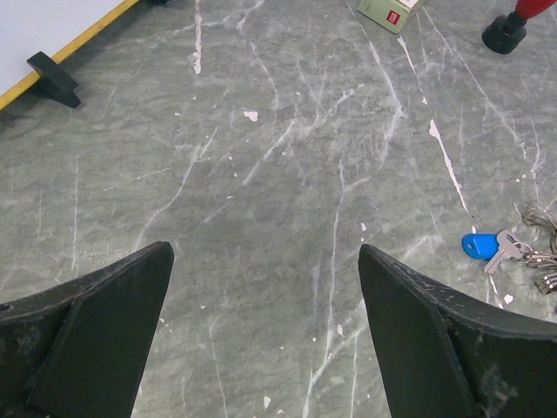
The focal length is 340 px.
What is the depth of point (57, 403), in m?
0.07
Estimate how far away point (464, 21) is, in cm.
41.4
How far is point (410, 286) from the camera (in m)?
0.10
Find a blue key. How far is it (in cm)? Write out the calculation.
Position in the image: (480, 246)
Edges: (479, 233), (479, 259)
Apparent size = 259 - 233 = 26 px
Real size ≈ 2.2 cm
Distance = focal length * real size / apparent size = 340 * 2.2 / 26 = 28.8 cm
